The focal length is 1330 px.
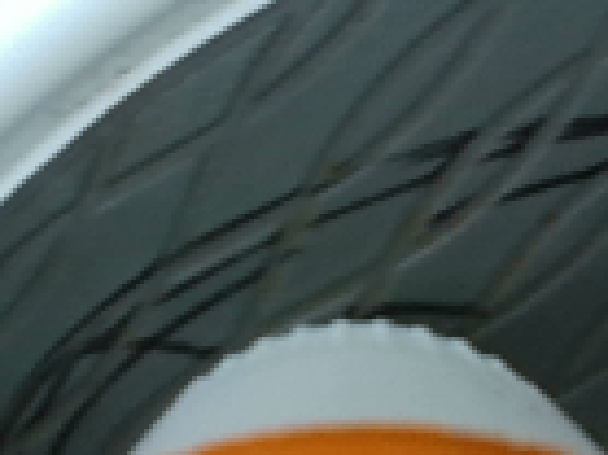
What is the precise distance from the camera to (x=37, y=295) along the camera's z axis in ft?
0.43

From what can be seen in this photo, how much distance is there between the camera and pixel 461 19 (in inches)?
4.82

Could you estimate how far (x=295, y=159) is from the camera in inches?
4.97

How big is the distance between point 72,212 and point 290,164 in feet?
0.07

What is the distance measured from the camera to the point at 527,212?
0.13m

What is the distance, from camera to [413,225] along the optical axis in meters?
0.13

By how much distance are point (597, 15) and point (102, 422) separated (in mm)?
61

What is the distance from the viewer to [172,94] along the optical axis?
0.12 m

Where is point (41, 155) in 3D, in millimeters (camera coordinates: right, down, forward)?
(-25, -7, 127)

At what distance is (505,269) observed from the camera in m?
0.13

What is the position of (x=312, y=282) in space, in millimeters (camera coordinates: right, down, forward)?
(1, 5, 129)

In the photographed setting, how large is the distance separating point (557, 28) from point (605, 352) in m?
0.03

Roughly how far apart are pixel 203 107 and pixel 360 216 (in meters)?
0.02

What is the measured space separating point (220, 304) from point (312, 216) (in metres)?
0.01

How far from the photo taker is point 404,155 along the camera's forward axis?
0.13m

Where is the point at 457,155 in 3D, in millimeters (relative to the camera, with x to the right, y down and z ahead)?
(14, -7, 125)

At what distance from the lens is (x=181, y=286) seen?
0.13 metres
